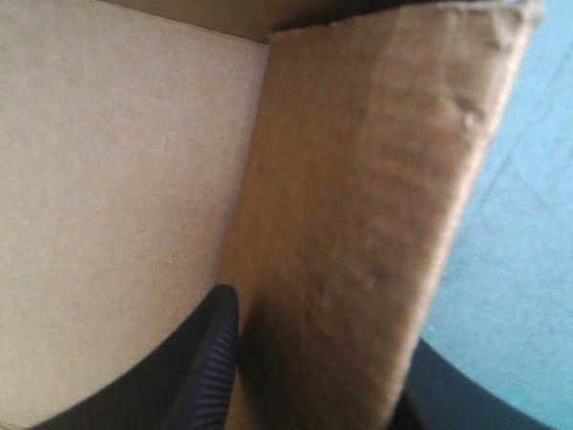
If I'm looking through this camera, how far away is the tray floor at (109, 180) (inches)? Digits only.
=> 6.7
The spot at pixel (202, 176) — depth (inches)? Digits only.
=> 6.6
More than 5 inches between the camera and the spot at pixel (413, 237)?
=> No.
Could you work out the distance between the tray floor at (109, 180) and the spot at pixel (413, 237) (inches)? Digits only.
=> 5.2
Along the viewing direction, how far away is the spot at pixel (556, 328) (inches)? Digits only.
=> 6.9
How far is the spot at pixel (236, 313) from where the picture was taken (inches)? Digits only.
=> 4.5
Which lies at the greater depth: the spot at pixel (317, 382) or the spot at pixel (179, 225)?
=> spot at pixel (179, 225)
